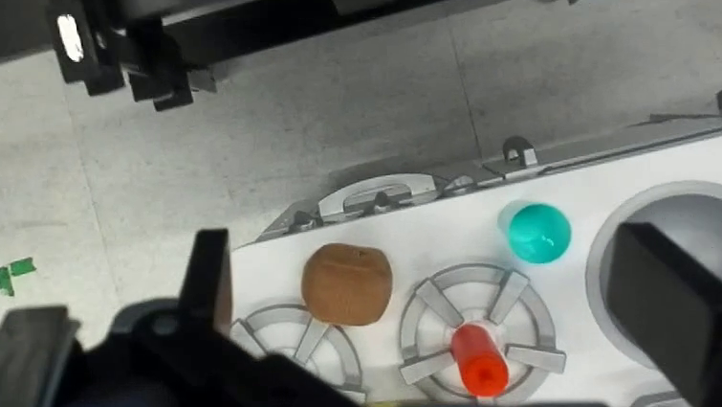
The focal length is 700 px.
Report the point-to-point distance between the round grey sink near 709,227 and the white counter near 443,242.
Approximately 22.6 cm.

Report the point-to-point distance between the turquoise cup near 538,229 and the ketchup bottle near 477,362.
Approximately 11.4 cm.

Report the point-to-point distance between the spot at 571,270 and the spot at 0,2.
Approximately 49.5 cm.

Report the point-to-point distance between the spot at 477,217 and the spot at 5,103.
Approximately 85.1 cm.

Report the point-to-point distance between the spot at 687,188 and the spot at 72,260.
Approximately 90.9 cm.

Tell me the distance between the camera and the spot at 687,188.
Approximately 62.4 cm.

